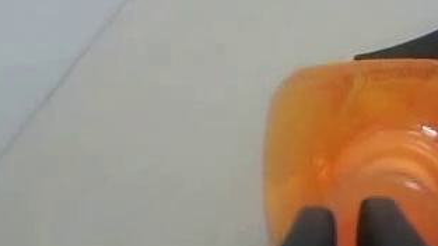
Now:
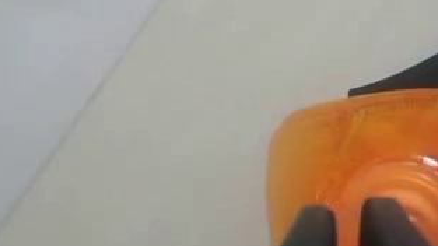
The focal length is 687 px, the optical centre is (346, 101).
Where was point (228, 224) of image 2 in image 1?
[184, 217]
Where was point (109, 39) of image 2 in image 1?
[63, 13]
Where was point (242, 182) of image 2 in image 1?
[201, 172]
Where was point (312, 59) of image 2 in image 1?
[282, 46]
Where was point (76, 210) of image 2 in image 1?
[16, 196]
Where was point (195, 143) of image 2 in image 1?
[151, 129]
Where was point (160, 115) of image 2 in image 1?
[114, 97]
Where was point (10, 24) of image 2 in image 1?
out of view
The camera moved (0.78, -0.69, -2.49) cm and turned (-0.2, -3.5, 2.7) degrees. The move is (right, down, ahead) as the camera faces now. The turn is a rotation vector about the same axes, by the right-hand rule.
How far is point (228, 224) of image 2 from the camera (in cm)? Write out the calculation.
In image 1: (184, 217)
Lens distortion: small
With the camera's turn undone = (184, 217) rotated by (0.2, 3.5, -2.7) degrees = (233, 220)
Disparity in x = 233 - 228 = 5 px, too small to triangulate
Depth ≈ 43.4 cm
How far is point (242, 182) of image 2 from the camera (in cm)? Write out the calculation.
In image 1: (201, 172)
Lens distortion: small
With the camera's turn undone = (201, 172) rotated by (0.2, 3.5, -2.7) degrees = (248, 175)
Disparity in y = 175 - 182 = -7 px, too small to triangulate
Depth ≈ 44.5 cm
